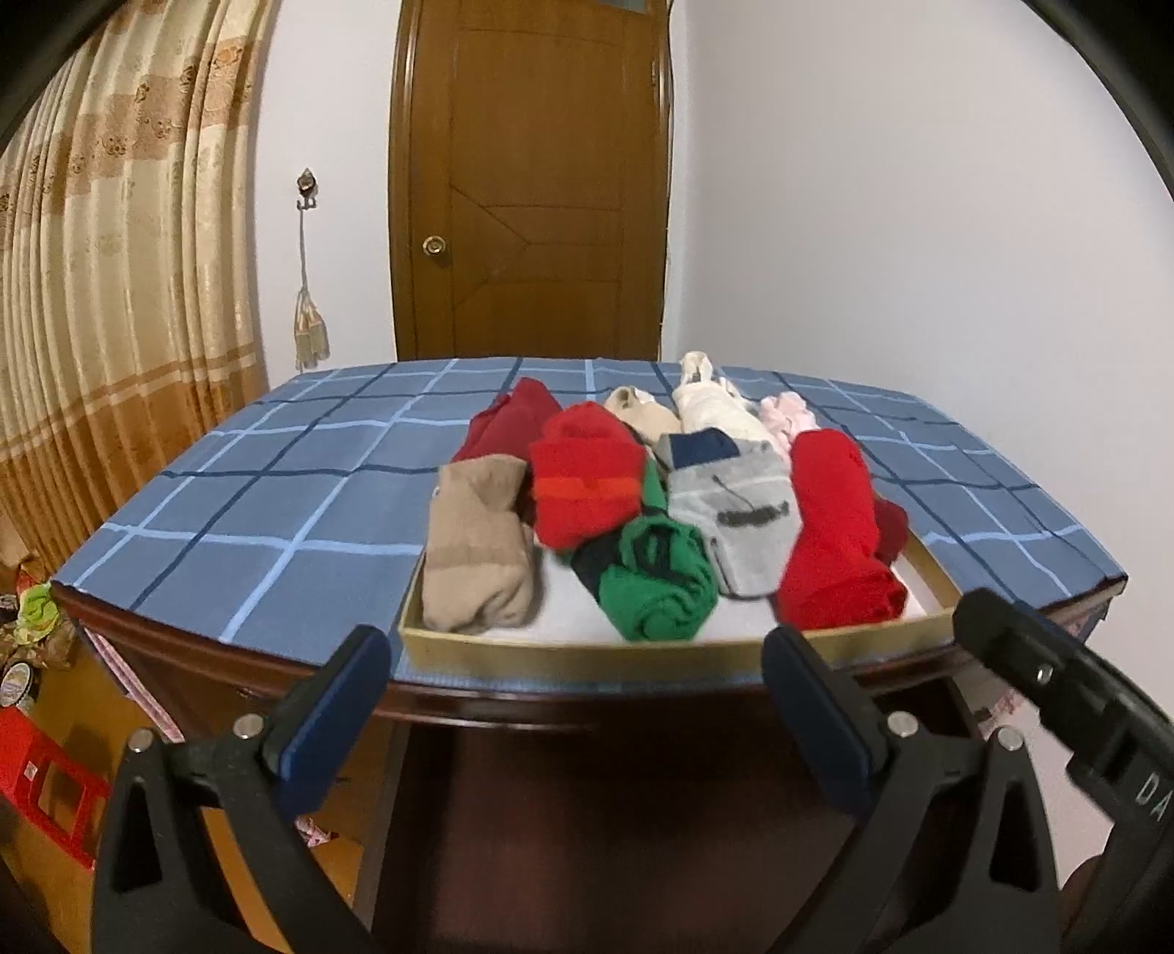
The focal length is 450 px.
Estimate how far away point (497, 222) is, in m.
1.103
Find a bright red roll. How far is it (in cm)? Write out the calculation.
Location: (588, 470)
Endpoints: (532, 480), (644, 471)
Size in the image = √((644 - 532)² + (480 - 471)²) = 112 px
True size ≈ 5.5 cm
Distance = focal length · true size / size in the image = 450 · 5.5 / 112 = 22.1 cm
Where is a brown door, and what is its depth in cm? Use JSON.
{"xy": [536, 184], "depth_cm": 107.3}
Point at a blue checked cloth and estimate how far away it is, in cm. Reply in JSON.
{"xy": [279, 500], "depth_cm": 30.3}
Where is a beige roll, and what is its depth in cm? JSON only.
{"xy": [478, 551], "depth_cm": 19.3}
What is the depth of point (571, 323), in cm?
134.3
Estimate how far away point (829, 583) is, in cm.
17.9
